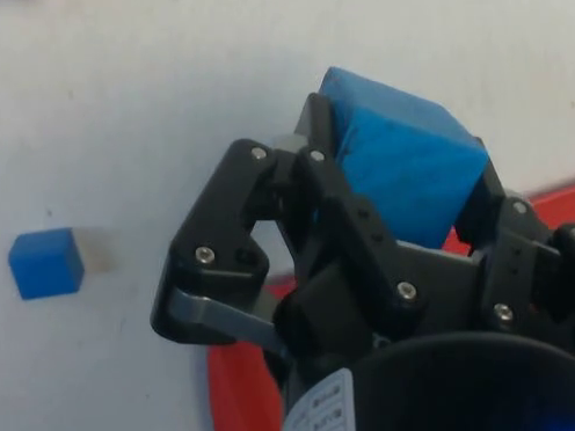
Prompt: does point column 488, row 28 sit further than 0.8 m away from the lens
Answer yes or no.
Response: no

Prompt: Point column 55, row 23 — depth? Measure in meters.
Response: approx. 0.355 m

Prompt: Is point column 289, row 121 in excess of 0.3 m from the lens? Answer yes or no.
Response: yes

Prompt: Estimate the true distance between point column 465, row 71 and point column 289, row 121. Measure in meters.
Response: approx. 0.100 m

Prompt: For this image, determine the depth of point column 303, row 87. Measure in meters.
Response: approx. 0.383 m

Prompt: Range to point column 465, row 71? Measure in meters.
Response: approx. 0.391 m

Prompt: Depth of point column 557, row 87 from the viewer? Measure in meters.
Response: approx. 0.401 m

